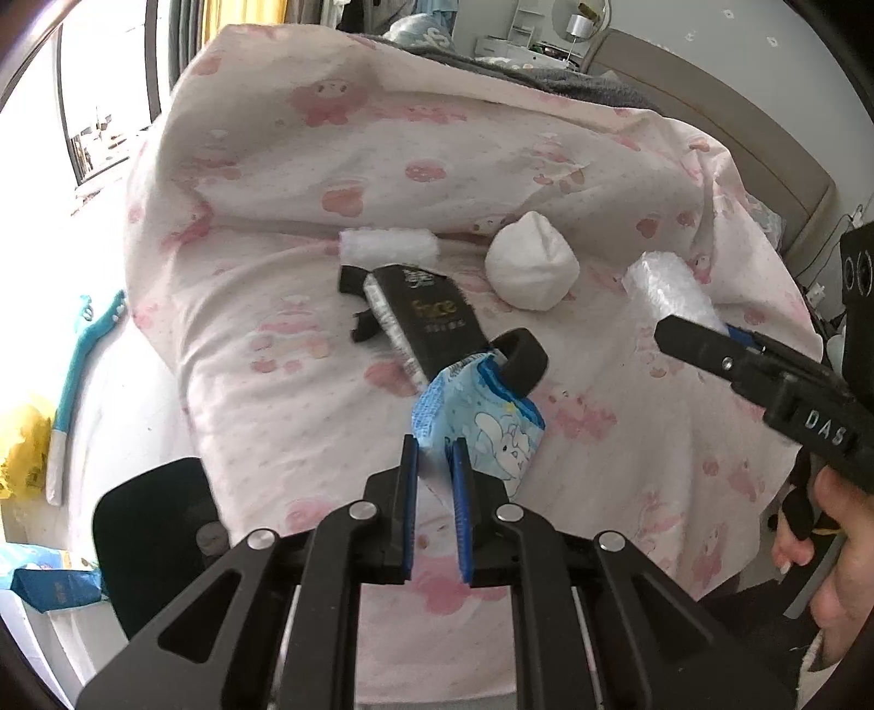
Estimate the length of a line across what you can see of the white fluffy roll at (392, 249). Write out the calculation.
Actual size ~ 6.6 cm
Endpoints: (338, 249), (440, 249)
Size in pixels = 440 - 338 = 102 px
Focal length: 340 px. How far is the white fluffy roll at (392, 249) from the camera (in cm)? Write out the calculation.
Distance from the camera = focal length * actual size / size in pixels = 340 * 6.6 / 102 = 22.0 cm
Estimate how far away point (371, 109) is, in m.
0.226
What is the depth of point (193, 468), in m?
0.277
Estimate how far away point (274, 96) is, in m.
0.174
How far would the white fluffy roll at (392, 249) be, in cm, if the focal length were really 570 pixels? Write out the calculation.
Distance from the camera = focal length * actual size / size in pixels = 570 * 6.6 / 102 = 36.9 cm
